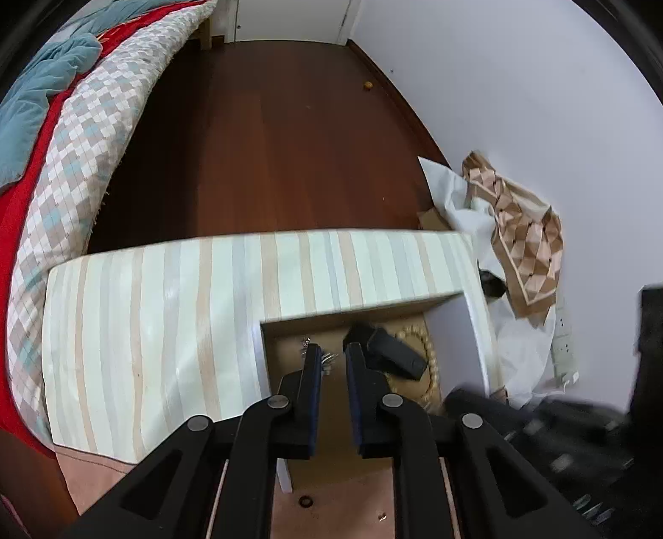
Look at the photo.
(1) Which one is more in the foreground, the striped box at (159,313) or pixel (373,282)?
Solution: The striped box at (159,313).
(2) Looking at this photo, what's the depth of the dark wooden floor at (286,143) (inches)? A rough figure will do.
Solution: 36 inches.
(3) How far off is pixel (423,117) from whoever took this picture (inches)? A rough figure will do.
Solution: 42 inches.
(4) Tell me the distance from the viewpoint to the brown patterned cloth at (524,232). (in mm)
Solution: 600 millimeters.
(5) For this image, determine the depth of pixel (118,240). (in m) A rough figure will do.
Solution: 0.62 meters.
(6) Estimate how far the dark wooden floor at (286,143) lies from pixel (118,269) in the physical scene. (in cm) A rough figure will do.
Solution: 86 centimeters.
